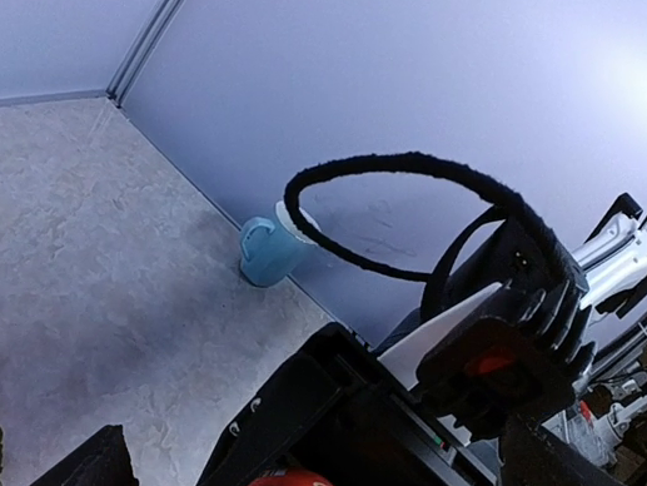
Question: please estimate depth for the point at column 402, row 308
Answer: About 74.8 centimetres from the camera.

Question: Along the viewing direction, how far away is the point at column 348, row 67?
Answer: Looks like 66.3 centimetres.

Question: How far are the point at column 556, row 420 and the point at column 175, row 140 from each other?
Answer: ~98.6 centimetres

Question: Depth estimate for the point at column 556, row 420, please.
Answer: It's roughly 83.0 centimetres from the lens.

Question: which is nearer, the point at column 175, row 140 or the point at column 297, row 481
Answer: The point at column 297, row 481 is the nearer one.

